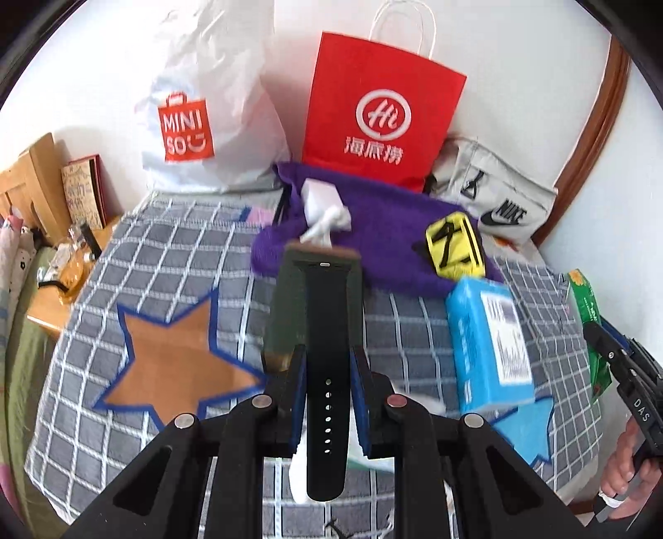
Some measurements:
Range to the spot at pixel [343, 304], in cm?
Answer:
About 12.2 cm from the camera.
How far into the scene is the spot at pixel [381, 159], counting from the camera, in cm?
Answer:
About 37.9 cm.
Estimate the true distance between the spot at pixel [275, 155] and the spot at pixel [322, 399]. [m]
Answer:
Straight line: 0.366 m.
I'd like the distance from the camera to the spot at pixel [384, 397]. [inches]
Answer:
It's roughly 3.2 in from the lens.
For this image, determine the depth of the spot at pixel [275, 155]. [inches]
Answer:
Somewhere near 14.0 in.
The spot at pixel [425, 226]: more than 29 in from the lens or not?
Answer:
No.
